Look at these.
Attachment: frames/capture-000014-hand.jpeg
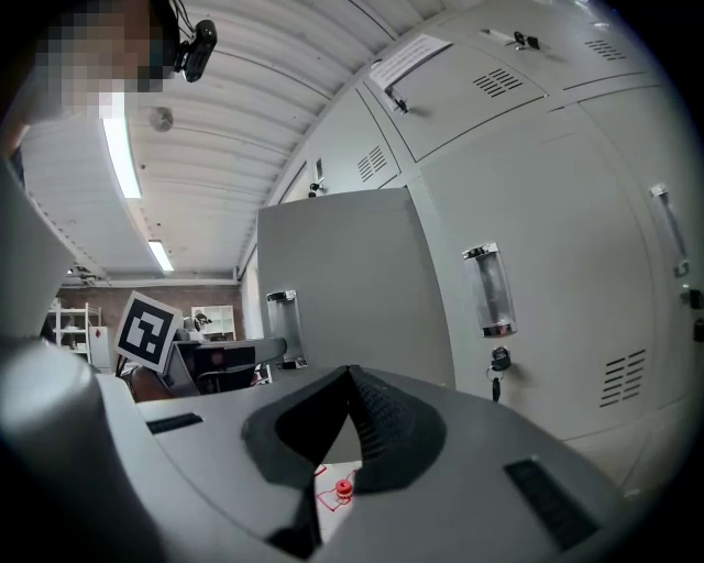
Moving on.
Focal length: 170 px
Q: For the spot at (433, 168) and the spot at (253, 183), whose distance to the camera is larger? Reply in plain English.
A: Given the spot at (433, 168) and the spot at (253, 183), the farther one from the lens is the spot at (253, 183).
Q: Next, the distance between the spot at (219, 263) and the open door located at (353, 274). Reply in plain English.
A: Straight-line distance, the spot at (219, 263) to the open door located at (353, 274): 164 inches.
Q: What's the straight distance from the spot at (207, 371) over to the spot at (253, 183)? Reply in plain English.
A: The spot at (207, 371) and the spot at (253, 183) sit about 88 inches from each other.
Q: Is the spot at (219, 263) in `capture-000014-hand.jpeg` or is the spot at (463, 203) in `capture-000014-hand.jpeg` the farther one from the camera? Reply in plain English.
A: Of the pair the spot at (219, 263) in `capture-000014-hand.jpeg` and the spot at (463, 203) in `capture-000014-hand.jpeg`, the one farther out is the spot at (219, 263) in `capture-000014-hand.jpeg`.
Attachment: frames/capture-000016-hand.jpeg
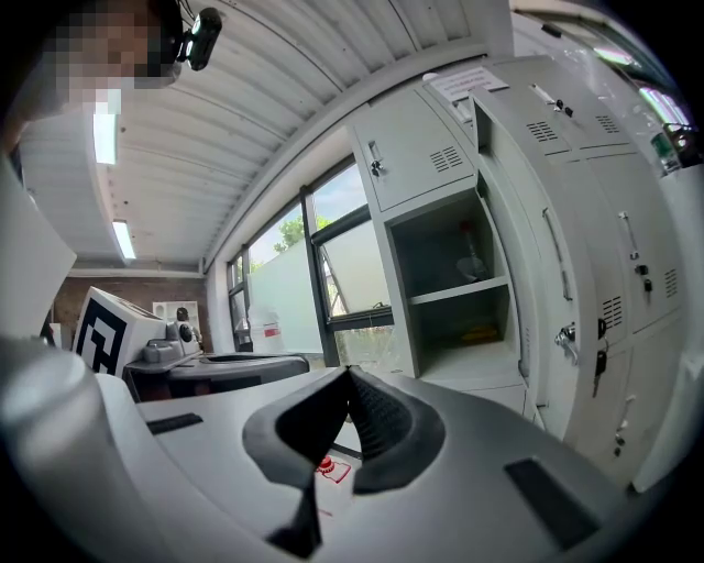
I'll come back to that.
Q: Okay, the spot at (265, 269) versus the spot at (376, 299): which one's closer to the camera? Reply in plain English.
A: From the camera's viewpoint, the closer of the spot at (265, 269) and the spot at (376, 299) is the spot at (376, 299).
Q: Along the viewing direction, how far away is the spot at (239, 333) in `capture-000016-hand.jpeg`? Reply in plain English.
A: Looking through the camera, the spot at (239, 333) in `capture-000016-hand.jpeg` is about 100 inches away.
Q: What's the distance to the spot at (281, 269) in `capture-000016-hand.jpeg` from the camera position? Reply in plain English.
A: From the lens, the spot at (281, 269) in `capture-000016-hand.jpeg` is about 74 inches away.
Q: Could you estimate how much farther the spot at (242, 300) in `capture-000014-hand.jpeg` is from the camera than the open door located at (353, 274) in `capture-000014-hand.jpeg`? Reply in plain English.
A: The offset in depth of the spot at (242, 300) in `capture-000014-hand.jpeg` relative to the open door located at (353, 274) in `capture-000014-hand.jpeg` is 129 inches.
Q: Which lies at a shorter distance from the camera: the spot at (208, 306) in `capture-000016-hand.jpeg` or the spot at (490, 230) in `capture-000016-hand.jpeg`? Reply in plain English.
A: For the spot at (208, 306) in `capture-000016-hand.jpeg` versus the spot at (490, 230) in `capture-000016-hand.jpeg`, closer to the camera is the spot at (490, 230) in `capture-000016-hand.jpeg`.
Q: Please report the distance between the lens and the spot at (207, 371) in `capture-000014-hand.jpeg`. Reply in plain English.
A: The camera sees the spot at (207, 371) in `capture-000014-hand.jpeg` at a depth of 5 inches.
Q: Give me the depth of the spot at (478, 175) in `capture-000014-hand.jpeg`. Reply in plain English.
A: From where the picture was taken, the spot at (478, 175) in `capture-000014-hand.jpeg` is about 7 inches away.
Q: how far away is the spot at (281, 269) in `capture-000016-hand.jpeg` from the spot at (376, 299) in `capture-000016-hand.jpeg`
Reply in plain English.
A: The distance separating the spot at (376, 299) in `capture-000016-hand.jpeg` and the spot at (281, 269) in `capture-000016-hand.jpeg` is roughly 48 inches.
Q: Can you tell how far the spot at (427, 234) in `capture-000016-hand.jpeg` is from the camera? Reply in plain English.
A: The camera's distance to the spot at (427, 234) in `capture-000016-hand.jpeg` comes out to 23 inches.
